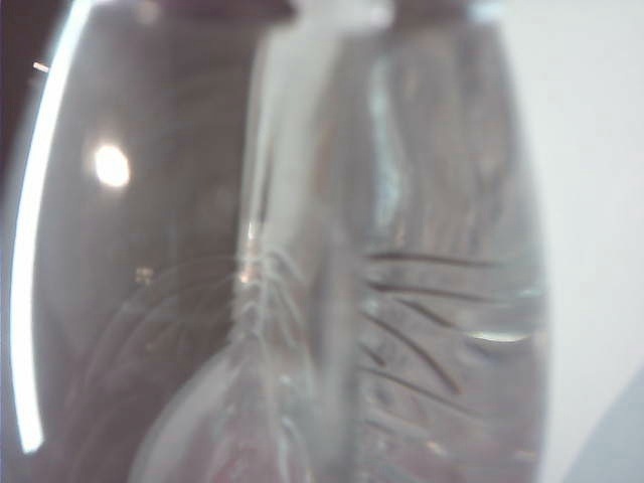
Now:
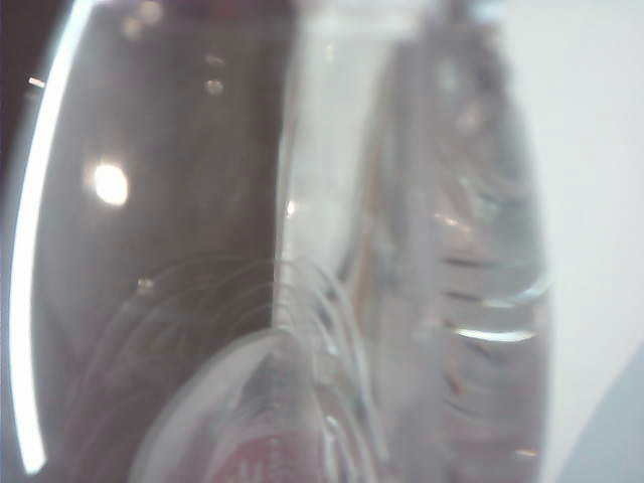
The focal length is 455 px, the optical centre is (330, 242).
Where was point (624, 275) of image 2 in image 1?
[627, 293]
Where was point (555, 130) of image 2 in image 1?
[564, 144]
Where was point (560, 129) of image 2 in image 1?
[569, 144]
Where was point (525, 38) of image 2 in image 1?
[538, 51]
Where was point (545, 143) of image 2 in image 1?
[553, 157]
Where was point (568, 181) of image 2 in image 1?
[574, 196]
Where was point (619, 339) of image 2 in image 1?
[619, 358]
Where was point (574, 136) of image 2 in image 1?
[582, 151]
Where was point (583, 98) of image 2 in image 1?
[593, 113]
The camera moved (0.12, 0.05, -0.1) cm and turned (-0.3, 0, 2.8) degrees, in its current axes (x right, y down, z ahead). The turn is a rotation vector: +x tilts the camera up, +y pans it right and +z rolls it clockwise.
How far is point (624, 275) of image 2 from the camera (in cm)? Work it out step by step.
Same point in image 1: (627, 293)
Lens distortion: small
Corrected for the turn = (627, 293) rotated by (0.3, 0, -2.8) degrees = (629, 276)
Disparity in x = 629 - 624 = 5 px, too small to triangulate
Depth by eye ~ 16.8 cm
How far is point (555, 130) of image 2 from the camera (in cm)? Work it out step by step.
Same point in image 1: (564, 144)
Lens distortion: small
Corrected for the turn = (564, 144) rotated by (0.3, 0, -2.8) degrees = (559, 130)
Disparity in x = 559 - 555 = 4 px, too small to triangulate
Depth by eye ~ 19.7 cm
